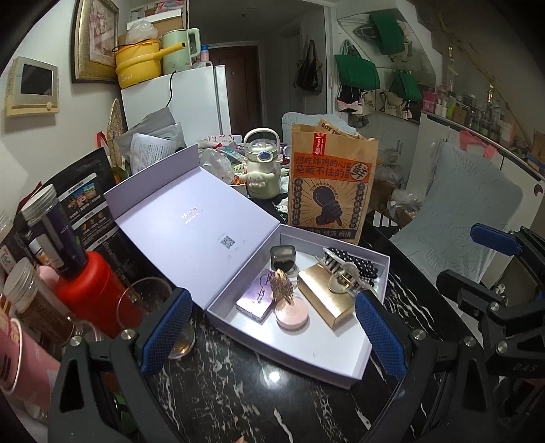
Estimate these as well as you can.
Tell me if the filled lavender gift box at (x=332, y=357) is beyond 20 inches from the camera.
no
In this image, which is closer: the black marble bench at (x=238, y=391) or pixel (x=344, y=213)?
black marble bench at (x=238, y=391)
How far from the camera would you say the cream kettle at (x=262, y=170) is, in inches? Leave out the unit.
20.5
I'd like to know the distance between the black marble bench at (x=238, y=391) and pixel (x=152, y=195). In inches, please. Leave out the unit.
14.1
I need the depth offset of pixel (x=267, y=83) relative to pixel (x=161, y=82), please. In inches, please. Leave out the unit.
88.3
Which object has the greater depth, pixel (x=433, y=315) or pixel (x=280, y=197)?
pixel (x=280, y=197)
Depth to pixel (x=170, y=212), please. In inches, please. Leave out the unit.
13.2
